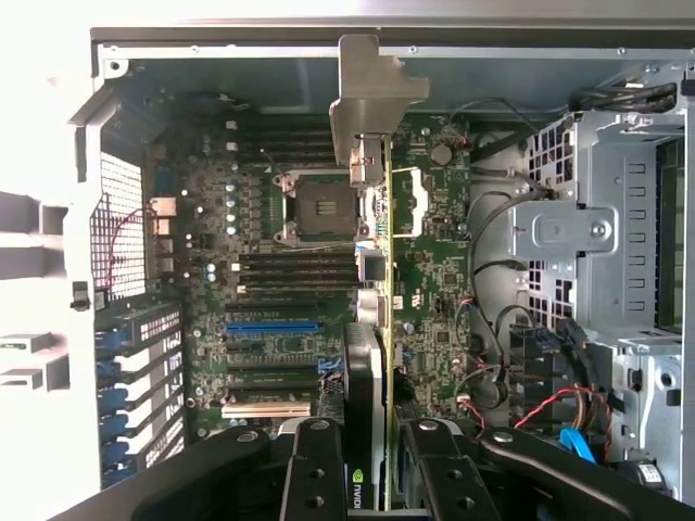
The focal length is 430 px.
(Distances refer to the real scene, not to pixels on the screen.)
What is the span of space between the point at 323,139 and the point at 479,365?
0.273 metres

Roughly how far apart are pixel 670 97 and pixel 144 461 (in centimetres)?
47.8

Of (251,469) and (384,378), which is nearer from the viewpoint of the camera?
(251,469)

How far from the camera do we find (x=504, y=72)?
31.0 centimetres

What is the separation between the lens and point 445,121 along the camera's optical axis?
1.380 feet

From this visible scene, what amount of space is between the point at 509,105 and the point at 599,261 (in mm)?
161

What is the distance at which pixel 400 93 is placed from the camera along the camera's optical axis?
12.7 cm

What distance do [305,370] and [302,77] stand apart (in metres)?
0.268

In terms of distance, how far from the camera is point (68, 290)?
26.9 cm

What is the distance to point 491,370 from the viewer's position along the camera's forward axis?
419 mm

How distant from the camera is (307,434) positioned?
10.0cm

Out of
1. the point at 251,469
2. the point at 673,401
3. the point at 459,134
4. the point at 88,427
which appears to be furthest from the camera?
the point at 459,134

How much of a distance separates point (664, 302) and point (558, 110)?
20.1 centimetres

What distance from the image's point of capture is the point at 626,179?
13.73 inches

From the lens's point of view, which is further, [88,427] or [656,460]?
[656,460]

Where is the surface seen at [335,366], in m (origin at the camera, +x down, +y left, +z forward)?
(0.097, 0.011, 0.413)

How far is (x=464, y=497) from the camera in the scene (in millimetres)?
74

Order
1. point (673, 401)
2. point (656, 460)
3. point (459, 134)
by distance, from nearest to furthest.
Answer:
point (673, 401)
point (656, 460)
point (459, 134)

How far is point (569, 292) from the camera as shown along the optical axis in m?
0.358

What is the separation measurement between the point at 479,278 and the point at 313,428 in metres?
0.365

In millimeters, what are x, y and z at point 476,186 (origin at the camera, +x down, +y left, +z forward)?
(-81, -133, 438)

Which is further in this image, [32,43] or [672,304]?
[32,43]

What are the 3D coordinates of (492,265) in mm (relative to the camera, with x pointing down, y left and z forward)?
(0, -148, 434)
